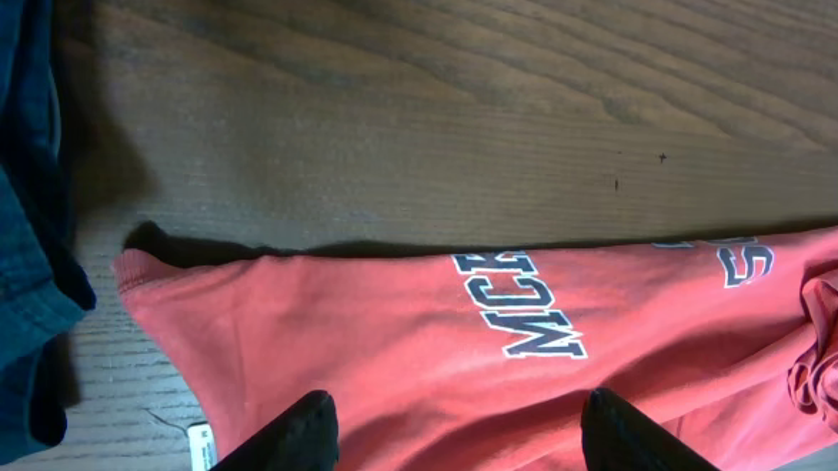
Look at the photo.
Query: When the smooth cloth seen at (744,333) is moved to the small white label seen at (197,431), does it go right or left in the photo?
Result: Left.
Query: quick depth q: does the smooth cloth seen at (744,333) need to go farther from the cam or closer to the cam to get to the small white label seen at (197,431)?
Result: Closer.
Query: Should the smooth cloth seen at (744,333) go down or up in the frame in order to reach the small white label seen at (197,431)?
Result: Down.
